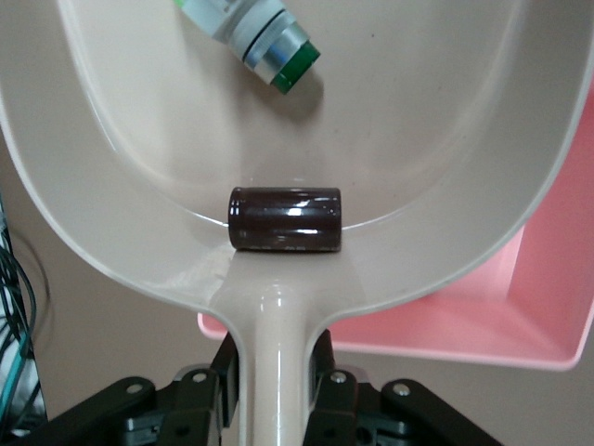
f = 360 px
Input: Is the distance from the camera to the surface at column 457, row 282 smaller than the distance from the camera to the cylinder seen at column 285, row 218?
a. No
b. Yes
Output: a
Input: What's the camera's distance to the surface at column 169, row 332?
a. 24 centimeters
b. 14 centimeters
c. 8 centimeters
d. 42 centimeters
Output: d
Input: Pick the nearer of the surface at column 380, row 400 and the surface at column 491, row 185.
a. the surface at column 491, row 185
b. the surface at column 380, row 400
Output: b
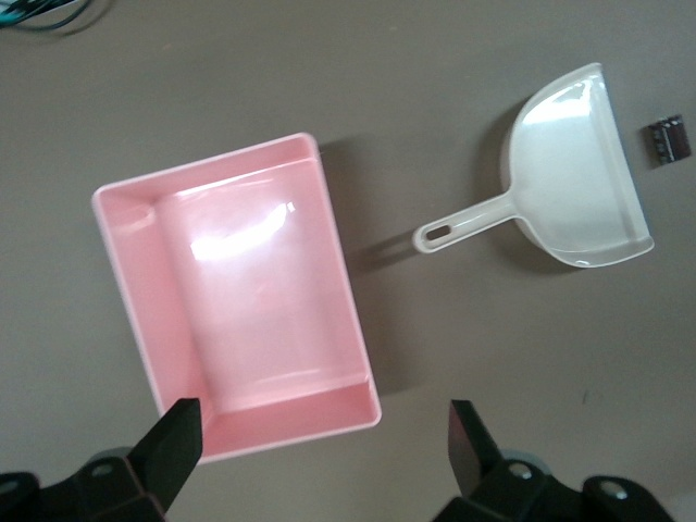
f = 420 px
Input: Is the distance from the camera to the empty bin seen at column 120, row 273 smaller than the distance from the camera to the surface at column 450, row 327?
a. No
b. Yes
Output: b
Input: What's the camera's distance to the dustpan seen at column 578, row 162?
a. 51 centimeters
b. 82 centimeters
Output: a
